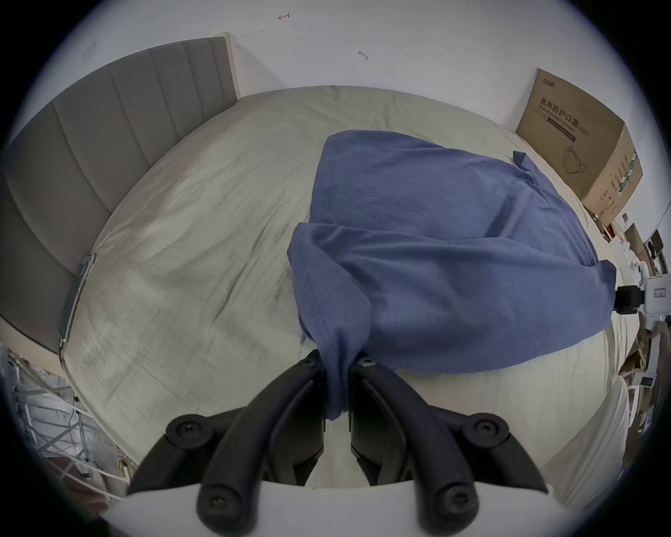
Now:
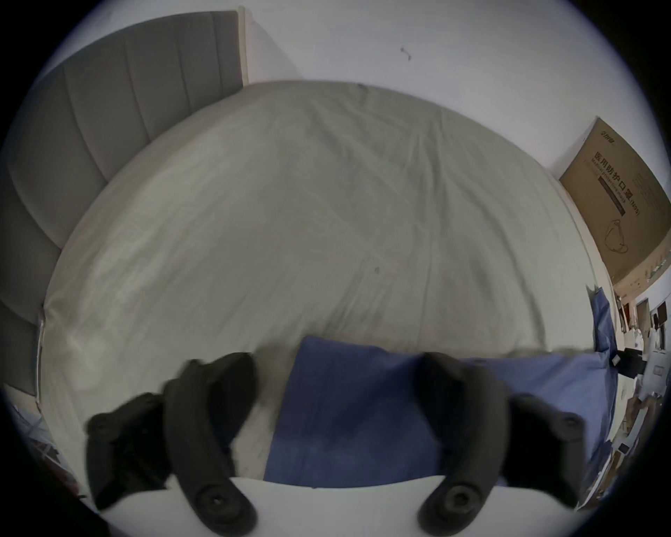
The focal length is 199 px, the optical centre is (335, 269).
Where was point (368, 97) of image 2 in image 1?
[340, 93]
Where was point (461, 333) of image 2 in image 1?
[410, 166]
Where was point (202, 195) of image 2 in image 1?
[261, 143]
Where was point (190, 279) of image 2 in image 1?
[272, 163]
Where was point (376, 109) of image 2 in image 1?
[347, 100]
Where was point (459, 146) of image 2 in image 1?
[406, 112]
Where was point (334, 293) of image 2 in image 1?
[345, 156]
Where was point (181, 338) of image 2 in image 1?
[274, 178]
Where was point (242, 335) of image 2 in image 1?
[308, 170]
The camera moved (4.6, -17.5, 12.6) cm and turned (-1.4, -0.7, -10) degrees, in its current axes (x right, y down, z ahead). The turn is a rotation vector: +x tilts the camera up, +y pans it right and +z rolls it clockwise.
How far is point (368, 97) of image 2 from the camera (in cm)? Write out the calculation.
Match in image 1: (340, 93)
Lens distortion: too large to triangulate
Depth ≈ 37.7 cm
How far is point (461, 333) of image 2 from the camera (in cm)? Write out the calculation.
Match in image 1: (410, 166)
Lens distortion: too large to triangulate
Depth ≈ 11.5 cm
